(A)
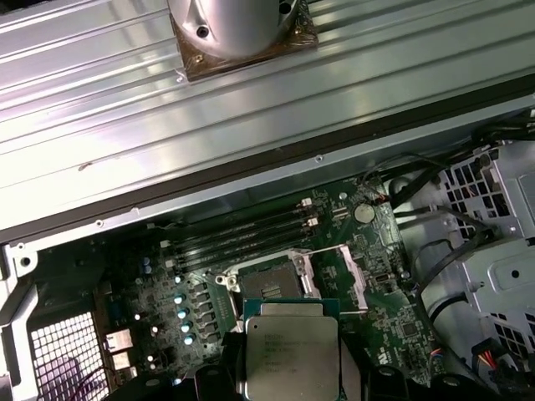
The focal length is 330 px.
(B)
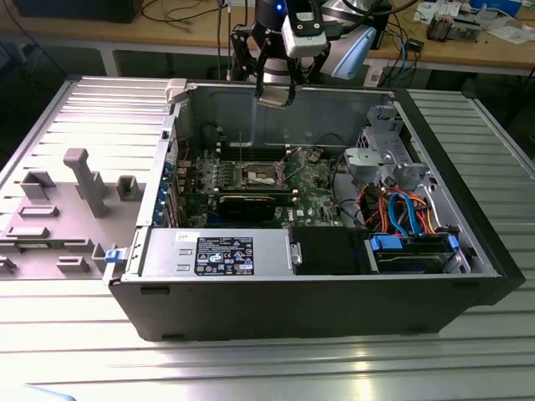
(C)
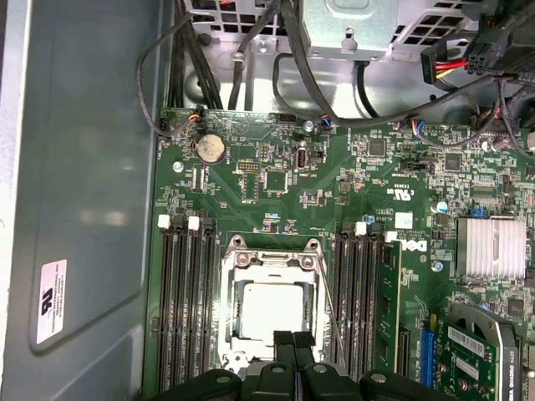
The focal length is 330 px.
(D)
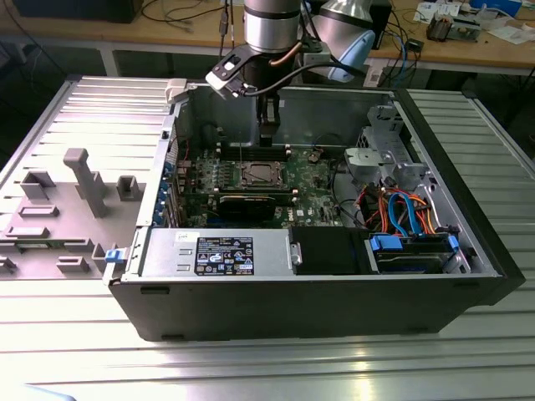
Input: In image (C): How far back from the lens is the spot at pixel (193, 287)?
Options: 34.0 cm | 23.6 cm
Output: 23.6 cm
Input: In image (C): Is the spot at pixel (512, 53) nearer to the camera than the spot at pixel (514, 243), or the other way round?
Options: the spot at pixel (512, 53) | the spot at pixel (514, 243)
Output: the spot at pixel (512, 53)
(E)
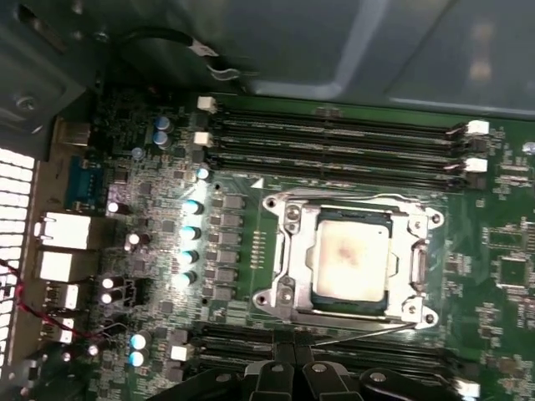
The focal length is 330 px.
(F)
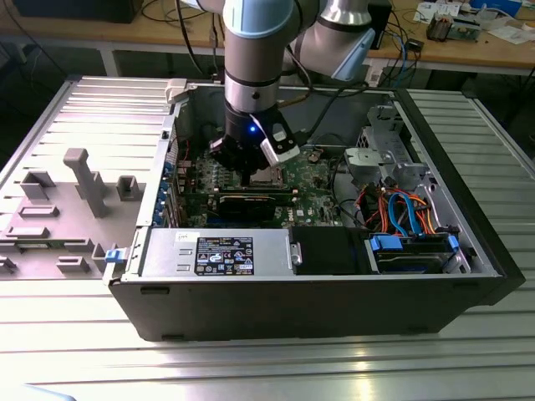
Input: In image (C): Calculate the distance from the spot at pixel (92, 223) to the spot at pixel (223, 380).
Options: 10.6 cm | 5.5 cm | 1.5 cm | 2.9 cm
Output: 10.6 cm
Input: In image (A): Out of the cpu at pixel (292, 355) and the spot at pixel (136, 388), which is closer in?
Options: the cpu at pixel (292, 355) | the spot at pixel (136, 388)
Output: the spot at pixel (136, 388)
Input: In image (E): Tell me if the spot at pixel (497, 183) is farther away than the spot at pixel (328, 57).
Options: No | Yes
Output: Yes
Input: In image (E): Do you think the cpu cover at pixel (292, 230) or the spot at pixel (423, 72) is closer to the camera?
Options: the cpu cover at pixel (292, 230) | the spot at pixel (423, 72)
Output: the spot at pixel (423, 72)
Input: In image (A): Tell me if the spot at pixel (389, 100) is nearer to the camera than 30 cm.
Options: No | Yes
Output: No
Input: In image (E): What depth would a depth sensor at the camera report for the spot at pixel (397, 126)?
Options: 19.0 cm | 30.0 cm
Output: 19.0 cm
